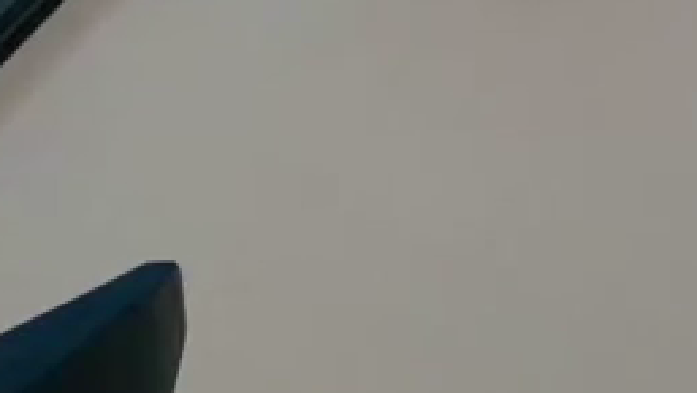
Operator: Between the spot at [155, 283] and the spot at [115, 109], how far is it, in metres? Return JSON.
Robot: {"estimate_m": 0.277}
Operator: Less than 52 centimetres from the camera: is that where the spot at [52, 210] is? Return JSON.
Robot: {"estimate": true}
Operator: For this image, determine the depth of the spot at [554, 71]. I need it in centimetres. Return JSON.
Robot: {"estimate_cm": 33.9}
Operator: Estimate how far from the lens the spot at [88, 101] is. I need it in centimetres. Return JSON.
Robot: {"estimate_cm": 37.1}
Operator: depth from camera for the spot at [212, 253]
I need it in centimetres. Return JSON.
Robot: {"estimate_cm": 32.5}
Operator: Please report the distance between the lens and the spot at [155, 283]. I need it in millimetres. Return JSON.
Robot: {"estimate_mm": 102}
